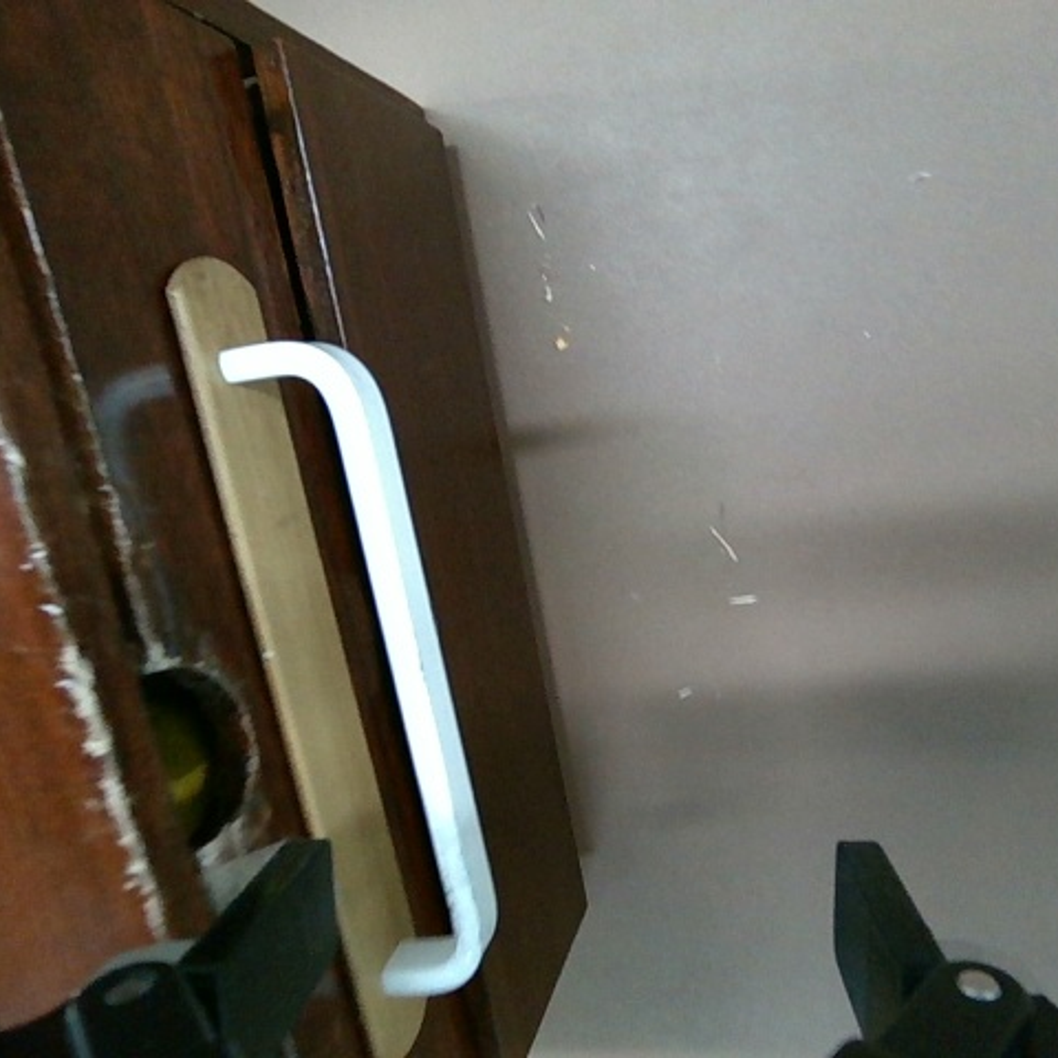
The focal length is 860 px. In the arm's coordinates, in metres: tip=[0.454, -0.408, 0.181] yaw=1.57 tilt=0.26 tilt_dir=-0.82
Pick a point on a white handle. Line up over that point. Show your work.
White handle: at (428, 964)
Where the gripper would land: (701, 572)
Error right in the picture ≈ -0.050 m
Error up in the picture ≈ -0.056 m
Picture right, in the arm's axes = (cos(yaw), sin(yaw)) = (cos(1.57), sin(1.57)) = (0.001, 1.000)
Picture up, in the arm's axes = (-sin(yaw), cos(yaw)) = (-1.000, 0.001)
Move = error right × picture right + error up × picture up = -0.050 × (0.001, 1.000) + (-0.056) × (-1.000, 0.001) = (0.056, -0.050) m
Target = tip + move = (0.454, -0.408) + (0.056, -0.050) = (0.510, -0.458) m
Length of the move = √(0.056² + (-0.050)²) = 0.075 m
Lined up before moving (within 0.02 m)? 0.075 ≥ 0.02, so no
